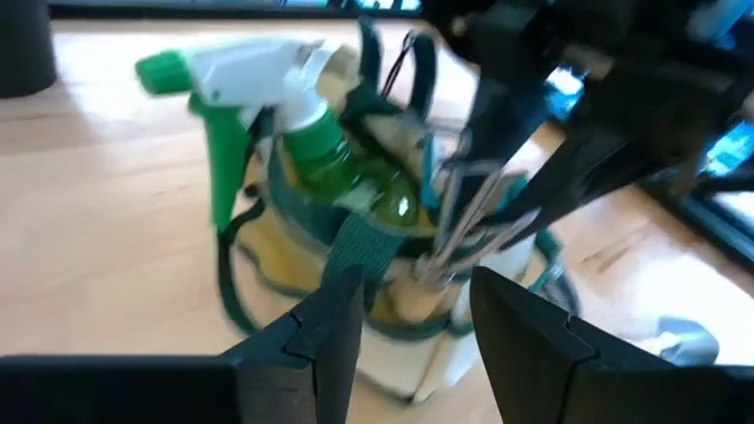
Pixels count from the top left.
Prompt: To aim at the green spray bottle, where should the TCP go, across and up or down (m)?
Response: left 0.064; up 0.056

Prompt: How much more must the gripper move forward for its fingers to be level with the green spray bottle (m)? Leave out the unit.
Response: 0.061

